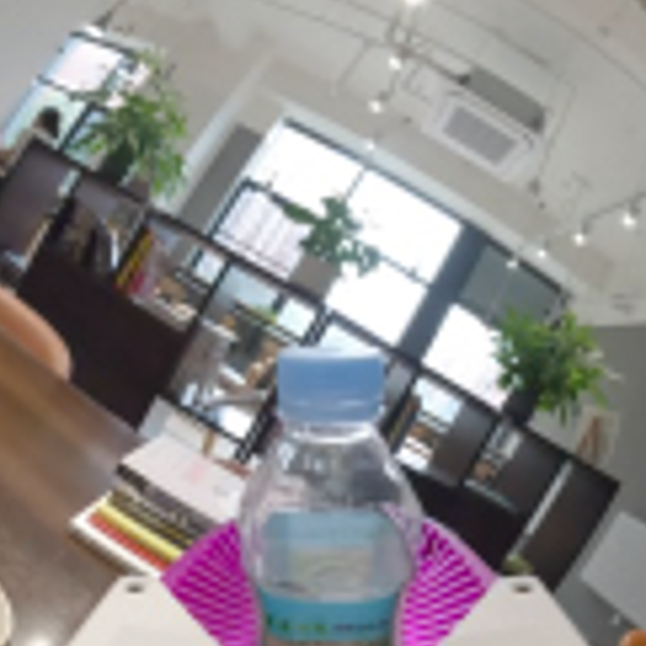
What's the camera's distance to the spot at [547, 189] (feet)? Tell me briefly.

The depth is 17.0 feet.

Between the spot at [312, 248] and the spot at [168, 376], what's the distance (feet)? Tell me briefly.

Close to 2.5 feet.

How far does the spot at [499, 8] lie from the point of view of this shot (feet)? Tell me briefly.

The spot at [499, 8] sits about 9.9 feet away.

